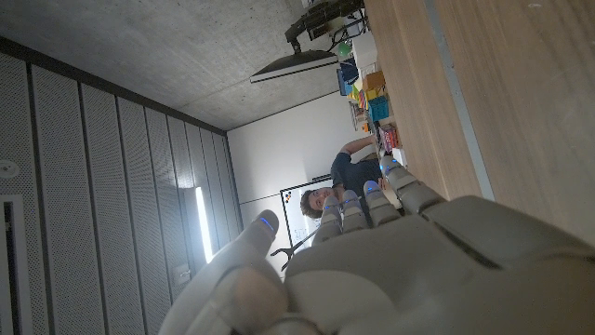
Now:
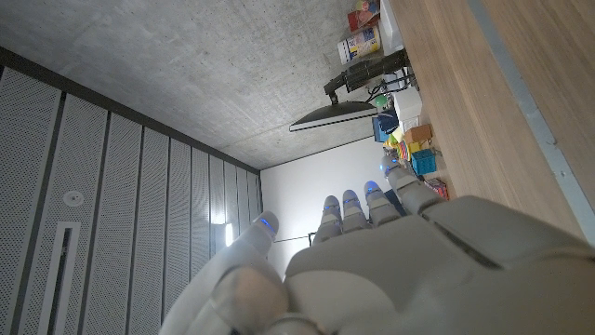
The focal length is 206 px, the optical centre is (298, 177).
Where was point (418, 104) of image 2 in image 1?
[374, 50]
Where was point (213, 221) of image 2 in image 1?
[181, 186]
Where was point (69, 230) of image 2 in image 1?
[9, 204]
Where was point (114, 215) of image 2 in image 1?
[63, 185]
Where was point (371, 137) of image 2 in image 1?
[337, 91]
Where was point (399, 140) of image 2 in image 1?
[359, 90]
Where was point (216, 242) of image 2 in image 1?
[186, 206]
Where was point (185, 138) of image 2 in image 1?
[135, 96]
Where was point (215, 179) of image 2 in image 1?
[177, 142]
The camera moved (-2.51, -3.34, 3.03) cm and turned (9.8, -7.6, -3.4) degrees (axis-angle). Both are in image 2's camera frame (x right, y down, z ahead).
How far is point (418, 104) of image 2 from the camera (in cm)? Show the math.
Same point in image 1: (374, 50)
Lens distortion: small, but non-square pixels can throw off triangulation
Depth ≈ 64.9 cm
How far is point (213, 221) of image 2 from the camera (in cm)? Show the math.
Same point in image 1: (181, 186)
Lens distortion: small
Without the rotation = (181, 186) rotated by (-9.8, 7.6, 3.4) degrees = (212, 214)
Shift in y = 214 - 221 = -7 px, too small to triangulate
Depth ≈ 181.6 cm
